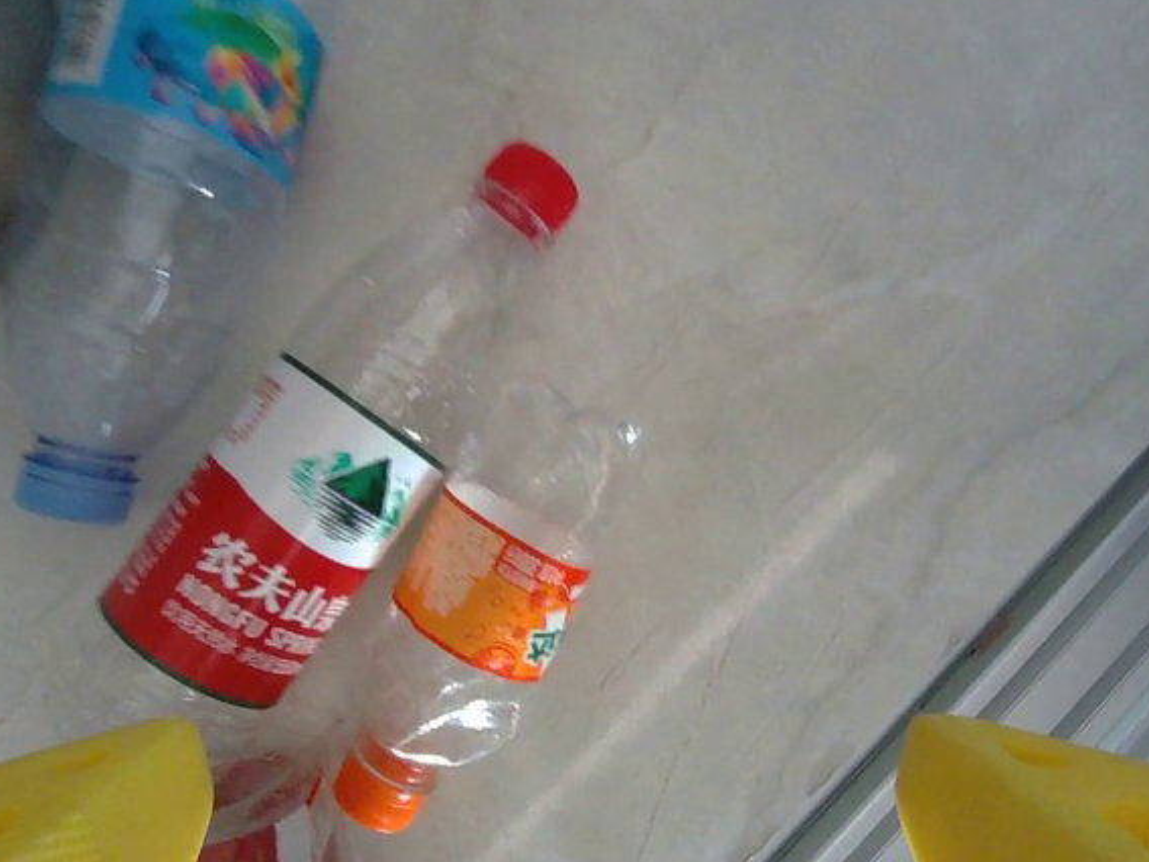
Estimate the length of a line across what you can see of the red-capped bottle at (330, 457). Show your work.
True span ~ 5.7 cm
Edge pixels: (251, 399), (410, 517)
Span in pixels = sqrt((410 - 251)**2 + (517 - 399)**2) = 198 px
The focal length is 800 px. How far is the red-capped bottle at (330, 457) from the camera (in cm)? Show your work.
Distance from the camera = focal length * true span / span in pixels = 800 * 5.7 / 198 = 23.0 cm
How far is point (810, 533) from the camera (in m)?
0.31
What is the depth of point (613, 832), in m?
0.30
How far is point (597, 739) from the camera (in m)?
0.30
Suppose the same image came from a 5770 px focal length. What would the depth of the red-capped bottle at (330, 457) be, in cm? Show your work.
Distance from the camera = focal length * true span / span in pixels = 5770 * 5.7 / 198 = 166.1 cm
